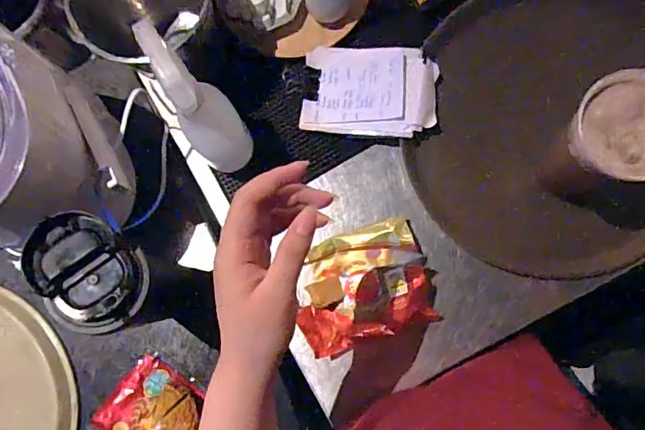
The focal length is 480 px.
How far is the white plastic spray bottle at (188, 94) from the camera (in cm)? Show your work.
Edges: (140, 19), (241, 169)
Actual span ≈ 19.1 cm
Span in the image = √((241 - 140)² + (169 - 19)²) = 181 px
Distance = focal length × actual span / span in the image = 480 × 19.1 / 181 = 50.7 cm
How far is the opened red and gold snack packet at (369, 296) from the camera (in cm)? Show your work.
Edges: (296, 320), (431, 270)
Actual span ≈ 17.1 cm
Span in the image = √((431 - 296)² + (320 - 270)²) = 144 px
Distance = focal length × actual span / span in the image = 480 × 17.1 / 144 = 57.0 cm
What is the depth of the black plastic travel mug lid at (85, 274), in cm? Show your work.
Edges: (32, 233), (137, 314)
Actual span ≈ 11.4 cm
Span in the image = √((137 - 32)² + (314 - 233)²) = 133 px
Distance = focal length × actual span / span in the image = 480 × 11.4 / 133 = 41.1 cm
